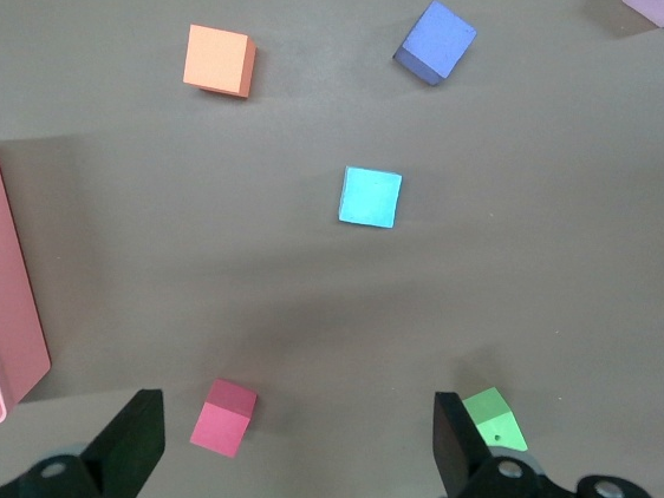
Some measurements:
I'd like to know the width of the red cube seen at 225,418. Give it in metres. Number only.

0.059

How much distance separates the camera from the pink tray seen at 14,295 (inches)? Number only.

21.3

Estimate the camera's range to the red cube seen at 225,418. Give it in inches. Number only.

21.9

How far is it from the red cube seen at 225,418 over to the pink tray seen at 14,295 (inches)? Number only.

11.5

